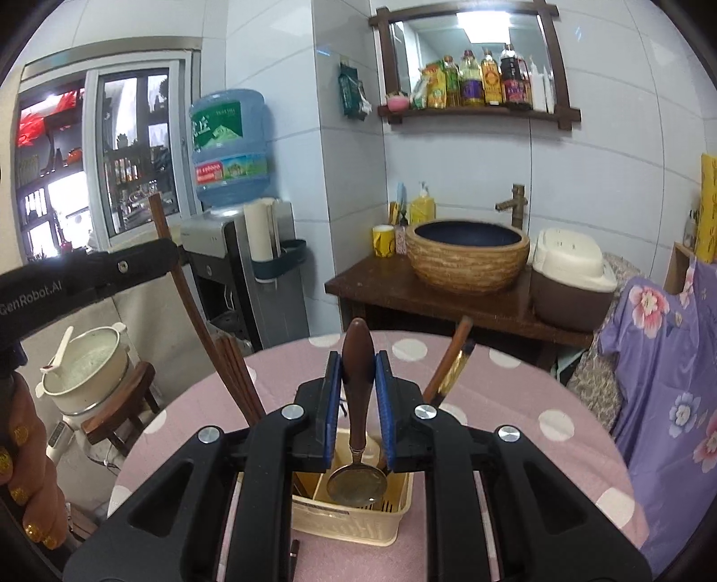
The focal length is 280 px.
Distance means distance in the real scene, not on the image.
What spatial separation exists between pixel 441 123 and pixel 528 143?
0.340m

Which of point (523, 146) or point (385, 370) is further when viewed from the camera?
point (523, 146)

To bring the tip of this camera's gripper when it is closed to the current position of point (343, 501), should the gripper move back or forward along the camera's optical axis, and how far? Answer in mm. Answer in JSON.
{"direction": "forward", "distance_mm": 23}

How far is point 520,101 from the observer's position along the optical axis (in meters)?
0.603

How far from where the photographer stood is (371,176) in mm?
1006

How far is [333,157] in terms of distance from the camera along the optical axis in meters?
0.805

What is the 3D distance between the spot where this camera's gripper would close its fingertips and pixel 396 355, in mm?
415

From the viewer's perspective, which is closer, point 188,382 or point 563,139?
point 563,139

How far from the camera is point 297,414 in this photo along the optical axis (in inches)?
2.86

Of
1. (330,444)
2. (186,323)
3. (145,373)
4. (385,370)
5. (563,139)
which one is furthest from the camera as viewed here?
(186,323)

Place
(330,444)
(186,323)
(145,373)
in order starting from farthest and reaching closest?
(186,323)
(145,373)
(330,444)

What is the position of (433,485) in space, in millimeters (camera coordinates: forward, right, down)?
(47, 17, 43)

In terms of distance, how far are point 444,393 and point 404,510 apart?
0.089 meters

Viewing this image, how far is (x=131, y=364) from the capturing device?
52.1 cm

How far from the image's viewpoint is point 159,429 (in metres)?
0.350

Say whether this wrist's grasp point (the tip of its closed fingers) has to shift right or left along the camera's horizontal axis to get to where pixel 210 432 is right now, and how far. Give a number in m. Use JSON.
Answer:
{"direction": "left", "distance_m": 0.041}

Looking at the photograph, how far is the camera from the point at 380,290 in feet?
2.622

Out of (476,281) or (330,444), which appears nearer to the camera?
(330,444)

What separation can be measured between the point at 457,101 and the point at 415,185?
0.394 meters

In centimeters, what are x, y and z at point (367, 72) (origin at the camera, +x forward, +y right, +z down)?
(84.4, 4.1, -86.2)

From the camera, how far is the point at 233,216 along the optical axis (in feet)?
2.392

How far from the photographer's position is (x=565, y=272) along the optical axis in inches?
18.11

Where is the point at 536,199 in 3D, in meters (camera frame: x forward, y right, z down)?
(0.817, 0.654, -0.330)

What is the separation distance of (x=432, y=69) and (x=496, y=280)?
0.784m

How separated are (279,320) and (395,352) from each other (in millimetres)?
566

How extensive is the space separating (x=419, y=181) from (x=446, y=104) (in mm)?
349

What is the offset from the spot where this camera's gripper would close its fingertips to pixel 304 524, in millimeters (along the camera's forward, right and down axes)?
(78, -57, 211)
